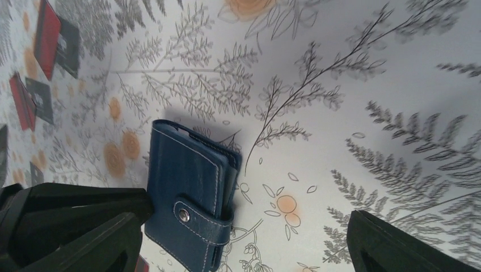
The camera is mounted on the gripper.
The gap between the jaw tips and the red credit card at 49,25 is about 33.3 centimetres.
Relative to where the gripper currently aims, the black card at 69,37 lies 19.2 centimetres to the left and 5.9 centimetres up.
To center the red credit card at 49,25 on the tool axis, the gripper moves 23.1 centimetres to the left and 7.0 centimetres up.
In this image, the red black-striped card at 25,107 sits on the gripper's left.
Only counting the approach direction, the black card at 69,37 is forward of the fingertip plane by 20.3 centimetres.
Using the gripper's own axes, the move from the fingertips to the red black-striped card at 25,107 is 34.5 centimetres to the left, 4.6 centimetres down and 27.8 centimetres forward.
